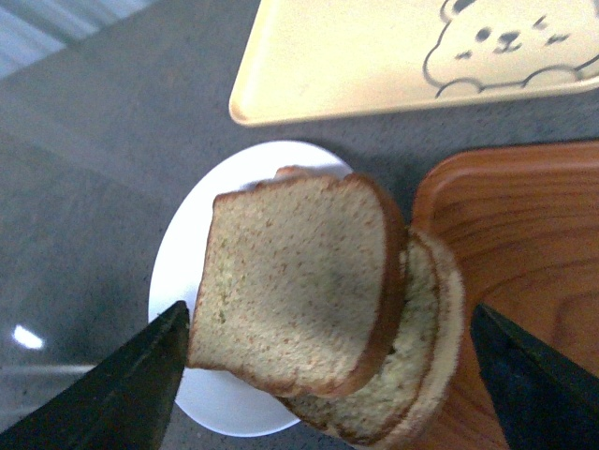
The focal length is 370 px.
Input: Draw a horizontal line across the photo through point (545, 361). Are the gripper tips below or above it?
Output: above
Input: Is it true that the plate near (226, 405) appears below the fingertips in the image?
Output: yes
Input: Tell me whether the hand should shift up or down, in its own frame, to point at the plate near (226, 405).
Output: down
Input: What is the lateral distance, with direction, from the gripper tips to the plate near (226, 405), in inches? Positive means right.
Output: -2.2
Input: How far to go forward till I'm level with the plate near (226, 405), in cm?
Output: 7.6
